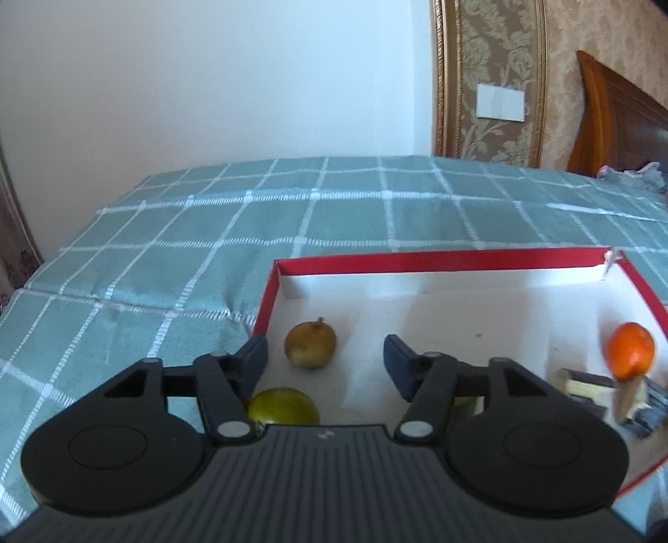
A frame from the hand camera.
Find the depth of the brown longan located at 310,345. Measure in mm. 170
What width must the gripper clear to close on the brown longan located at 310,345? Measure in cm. 3
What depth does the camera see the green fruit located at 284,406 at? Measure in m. 0.13
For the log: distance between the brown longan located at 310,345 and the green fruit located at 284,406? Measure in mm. 47
